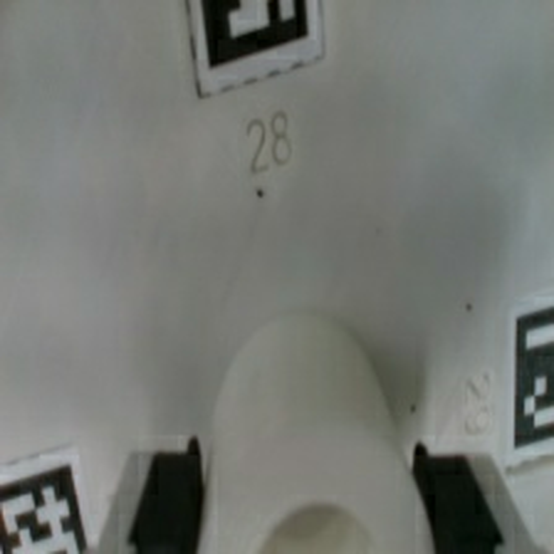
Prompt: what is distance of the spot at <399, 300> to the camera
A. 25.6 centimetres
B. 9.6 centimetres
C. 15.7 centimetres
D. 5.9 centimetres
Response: B. 9.6 centimetres

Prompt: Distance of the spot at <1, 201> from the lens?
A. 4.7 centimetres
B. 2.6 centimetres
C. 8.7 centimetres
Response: C. 8.7 centimetres

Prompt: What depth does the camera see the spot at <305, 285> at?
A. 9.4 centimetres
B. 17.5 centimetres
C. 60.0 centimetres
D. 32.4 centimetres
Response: A. 9.4 centimetres

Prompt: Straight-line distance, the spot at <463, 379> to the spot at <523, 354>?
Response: 1.5 centimetres

